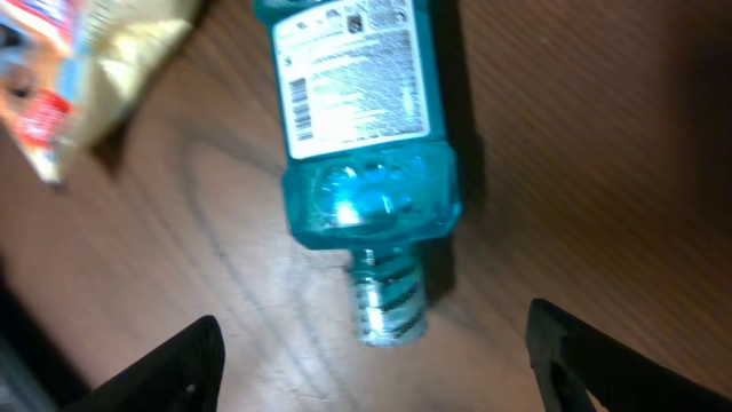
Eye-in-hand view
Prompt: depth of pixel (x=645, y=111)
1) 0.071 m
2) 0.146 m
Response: 2

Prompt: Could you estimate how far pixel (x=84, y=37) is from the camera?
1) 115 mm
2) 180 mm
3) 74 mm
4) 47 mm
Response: 2

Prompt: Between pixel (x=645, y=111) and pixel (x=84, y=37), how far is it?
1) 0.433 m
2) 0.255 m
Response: 2

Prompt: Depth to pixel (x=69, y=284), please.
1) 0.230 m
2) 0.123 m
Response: 1

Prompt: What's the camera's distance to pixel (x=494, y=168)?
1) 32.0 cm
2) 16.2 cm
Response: 2

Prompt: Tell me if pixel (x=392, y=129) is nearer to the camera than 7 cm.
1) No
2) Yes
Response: 1

